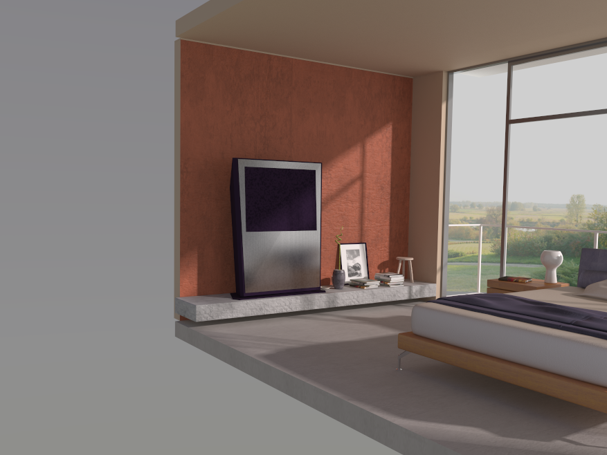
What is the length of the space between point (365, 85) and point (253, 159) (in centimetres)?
223

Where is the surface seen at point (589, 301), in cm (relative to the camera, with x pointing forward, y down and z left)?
(525, 64, -247)

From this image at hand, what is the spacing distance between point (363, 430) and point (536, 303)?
1.77 meters

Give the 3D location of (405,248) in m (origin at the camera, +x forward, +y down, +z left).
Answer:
(8.84, 0.31, -1.47)

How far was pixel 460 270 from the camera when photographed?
25018 mm

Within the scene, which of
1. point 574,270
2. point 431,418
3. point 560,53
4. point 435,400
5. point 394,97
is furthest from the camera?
point 574,270

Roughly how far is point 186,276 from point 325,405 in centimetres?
301

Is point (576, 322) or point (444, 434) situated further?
point (576, 322)

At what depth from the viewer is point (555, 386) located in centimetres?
387

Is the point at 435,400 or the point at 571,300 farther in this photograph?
the point at 571,300

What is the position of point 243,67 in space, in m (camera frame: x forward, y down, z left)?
(7.27, -1.88, 0.71)

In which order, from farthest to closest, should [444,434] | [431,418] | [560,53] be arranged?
[560,53] > [431,418] > [444,434]

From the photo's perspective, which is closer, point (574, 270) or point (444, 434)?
point (444, 434)

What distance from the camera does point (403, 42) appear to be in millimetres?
6829

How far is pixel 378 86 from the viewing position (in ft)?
27.6

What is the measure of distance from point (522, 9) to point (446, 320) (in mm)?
2960

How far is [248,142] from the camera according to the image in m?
7.35

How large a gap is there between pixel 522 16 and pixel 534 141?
791 inches

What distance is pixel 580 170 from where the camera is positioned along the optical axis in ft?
79.8

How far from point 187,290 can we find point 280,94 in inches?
104

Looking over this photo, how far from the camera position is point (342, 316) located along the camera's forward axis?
7384mm

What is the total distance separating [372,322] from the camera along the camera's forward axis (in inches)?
277

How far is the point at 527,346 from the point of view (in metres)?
4.08
